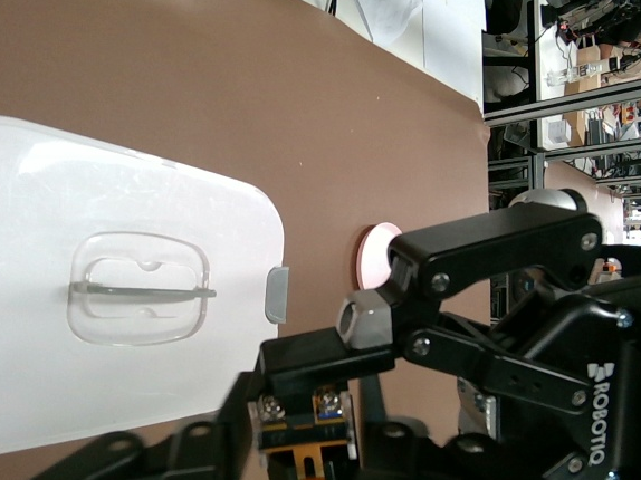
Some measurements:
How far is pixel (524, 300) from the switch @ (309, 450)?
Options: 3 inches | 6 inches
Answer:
3 inches
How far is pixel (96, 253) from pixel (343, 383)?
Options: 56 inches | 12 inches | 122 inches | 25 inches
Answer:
12 inches
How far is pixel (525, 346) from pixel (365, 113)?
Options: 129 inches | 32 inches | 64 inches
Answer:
32 inches
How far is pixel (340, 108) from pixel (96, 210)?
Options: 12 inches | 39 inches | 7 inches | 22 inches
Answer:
22 inches
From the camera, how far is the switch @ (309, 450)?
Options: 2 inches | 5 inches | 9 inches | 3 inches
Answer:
5 inches
